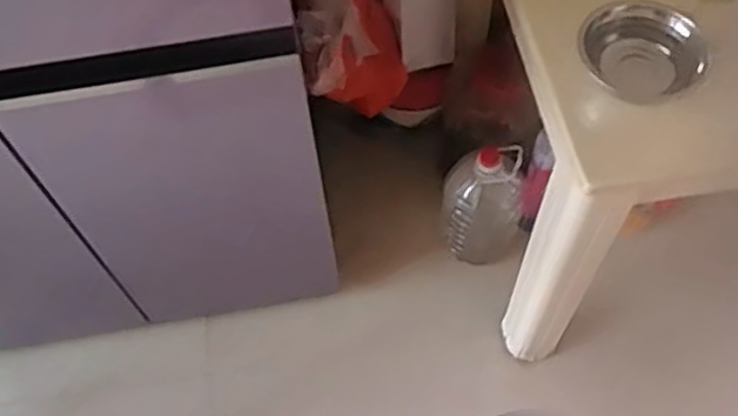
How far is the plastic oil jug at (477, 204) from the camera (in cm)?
157.0
